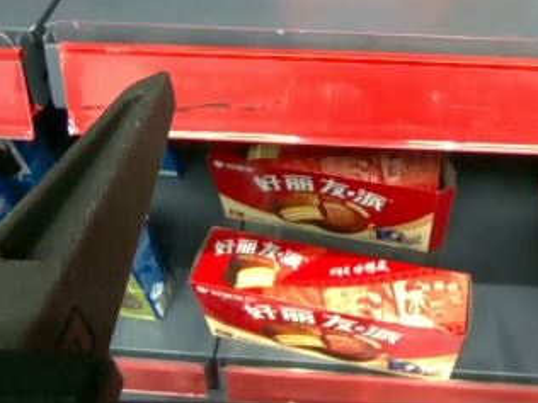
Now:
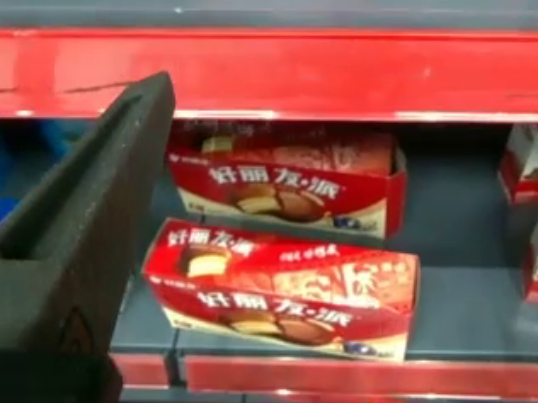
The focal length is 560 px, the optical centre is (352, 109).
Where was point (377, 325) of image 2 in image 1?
[426, 344]
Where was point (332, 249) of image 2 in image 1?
[383, 265]
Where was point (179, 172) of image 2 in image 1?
[222, 178]
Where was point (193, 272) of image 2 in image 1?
[241, 284]
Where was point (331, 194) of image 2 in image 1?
[377, 206]
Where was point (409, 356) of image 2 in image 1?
[455, 375]
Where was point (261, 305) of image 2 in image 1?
[308, 319]
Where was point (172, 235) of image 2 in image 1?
[219, 244]
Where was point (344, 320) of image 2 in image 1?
[393, 338]
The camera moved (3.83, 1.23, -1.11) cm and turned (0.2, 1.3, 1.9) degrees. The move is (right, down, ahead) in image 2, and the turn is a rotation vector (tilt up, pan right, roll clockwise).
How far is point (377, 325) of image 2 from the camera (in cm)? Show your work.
Same point in image 1: (426, 344)
Lens distortion: small
With the camera's turn undone = (426, 344) rotated by (-0.2, -1.3, -1.9) degrees = (421, 343)
Parallax in x = 421 - 377 = 44 px
Pixels from centre = 421 - 352 = 69 px
Depth = (focal length · move right - pixels from centre · move ahead) / parallax = (560 · 3.83 - 69 · (-1.11)) / 44 = (2144.8 - (-76.59)) / 44 = 2221.39 / 44 = 50.5 cm
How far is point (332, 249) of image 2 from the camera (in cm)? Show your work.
Same point in image 1: (383, 265)
Lens distortion: small
With the camera's turn undone = (383, 265) rotated by (-0.2, -1.3, -1.9) degrees = (375, 266)
Parallax in x = 375 - 332 = 43 px
Pixels from centre = 375 - 352 = 23 px
Depth = (focal length · move right - pixels from centre · move ahead) / parallax = (560 · 3.83 - 23 · (-1.11)) / 43 = (2144.8 - (-25.53)) / 43 = 2170.33 / 43 = 50.5 cm
